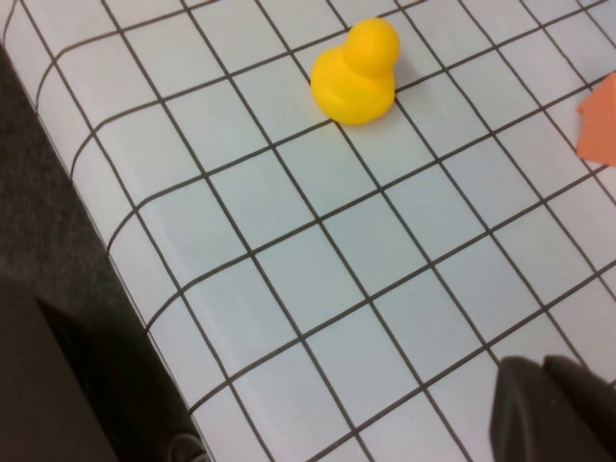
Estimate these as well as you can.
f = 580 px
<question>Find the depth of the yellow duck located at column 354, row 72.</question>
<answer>30.6 centimeters.</answer>
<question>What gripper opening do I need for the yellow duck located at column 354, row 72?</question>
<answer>4.5 centimeters.</answer>
